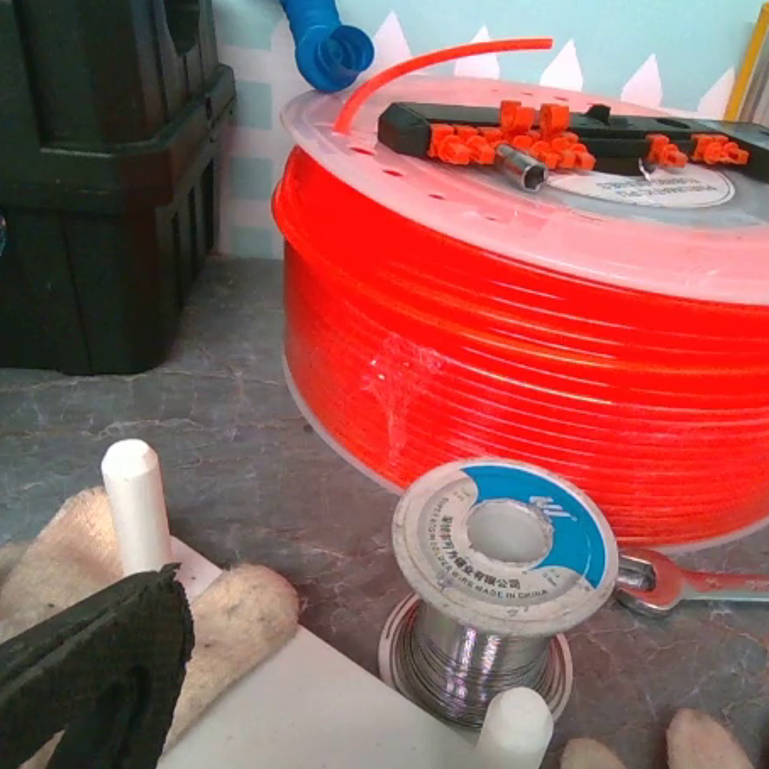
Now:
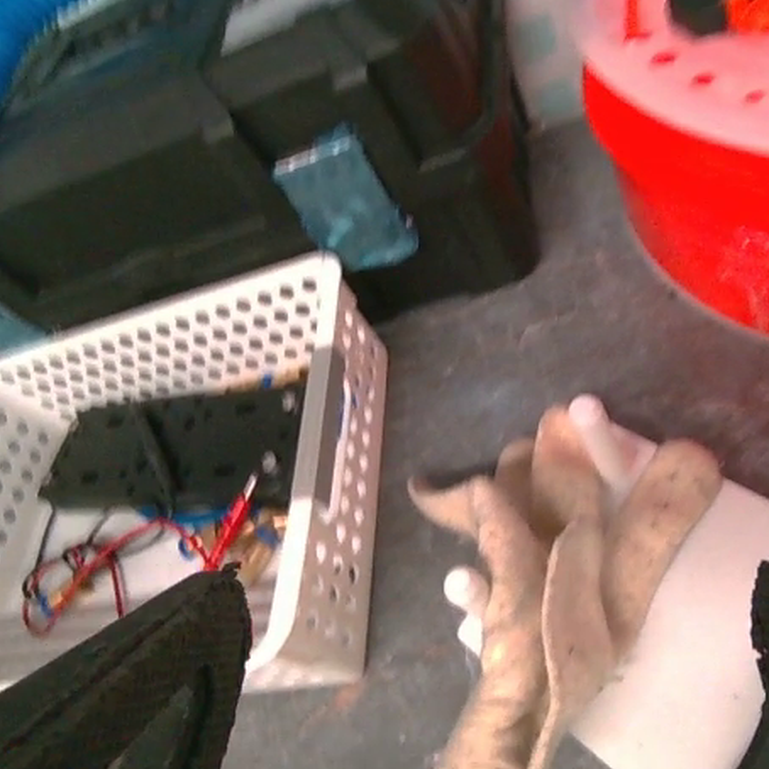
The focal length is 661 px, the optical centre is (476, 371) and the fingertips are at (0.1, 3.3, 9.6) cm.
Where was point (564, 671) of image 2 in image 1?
out of view
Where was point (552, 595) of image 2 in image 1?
out of view
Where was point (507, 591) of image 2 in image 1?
out of view
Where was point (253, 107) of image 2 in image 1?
out of view
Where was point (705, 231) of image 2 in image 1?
[357, 330]
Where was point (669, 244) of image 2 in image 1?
[316, 359]
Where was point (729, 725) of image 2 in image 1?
out of view
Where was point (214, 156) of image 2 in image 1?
out of view
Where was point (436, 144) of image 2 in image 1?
[74, 130]
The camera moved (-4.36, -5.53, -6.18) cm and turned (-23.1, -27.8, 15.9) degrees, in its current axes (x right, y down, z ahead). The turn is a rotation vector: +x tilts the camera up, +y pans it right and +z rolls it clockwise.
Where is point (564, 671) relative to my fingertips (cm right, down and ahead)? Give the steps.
In image 1: out of view, so can't triangulate
Depth ~ 22.1 cm
Right of the camera = (x - centre x) * depth / focal length = (564 - 476) * 22.1 / 661 = 2.9 cm
Down from the camera = (y - centre y) * depth / focal length = (671 - 371) * 22.1 / 661 = 10.0 cm
From the fingertips = (right, down, depth) - fingertips = (2.9, 10.0, 22.1) - (0.1, 3.3, 9.6) = (2.8, 6.7, 12.5) cm
Between the fingers? no
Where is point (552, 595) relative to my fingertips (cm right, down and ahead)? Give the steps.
In image 1: out of view, so can't triangulate
Depth ~ 22.9 cm
Right of the camera = (x - centre x) * depth / focal length = (552 - 476) * 22.9 / 661 = 2.6 cm
Down from the camera = (y - centre y) * depth / focal length = (595 - 371) * 22.9 / 661 = 7.8 cm
From the fingertips = (right, down, depth) - fingertips = (2.6, 7.8, 22.9) - (0.1, 3.3, 9.6) = (2.5, 4.5, 13.3) cm
Between the fingers? no
